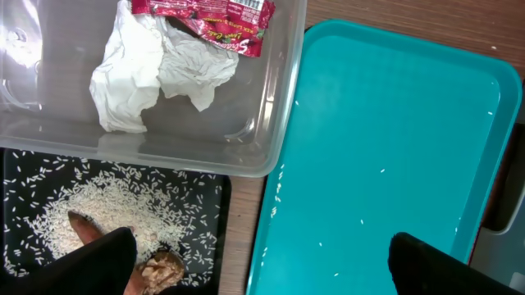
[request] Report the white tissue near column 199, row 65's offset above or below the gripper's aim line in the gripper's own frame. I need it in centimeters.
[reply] 2.7 centimeters up
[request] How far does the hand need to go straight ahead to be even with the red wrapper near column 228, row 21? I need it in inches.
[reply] 9.4 inches
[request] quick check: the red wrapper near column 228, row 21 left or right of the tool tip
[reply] Left
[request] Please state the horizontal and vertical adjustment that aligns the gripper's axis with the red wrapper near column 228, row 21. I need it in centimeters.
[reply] 3.7 centimeters left; 6.9 centimeters up
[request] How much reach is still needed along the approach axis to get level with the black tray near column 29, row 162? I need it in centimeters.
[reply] 19.3 centimeters
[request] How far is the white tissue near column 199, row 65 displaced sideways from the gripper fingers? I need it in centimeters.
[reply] 6.8 centimeters left
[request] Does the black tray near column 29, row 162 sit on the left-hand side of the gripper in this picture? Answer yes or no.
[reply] Yes
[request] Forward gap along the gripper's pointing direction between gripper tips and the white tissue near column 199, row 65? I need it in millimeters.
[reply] 223 millimeters
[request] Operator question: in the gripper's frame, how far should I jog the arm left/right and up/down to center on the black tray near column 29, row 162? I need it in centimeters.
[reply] 26.8 centimeters left; 7.6 centimeters down
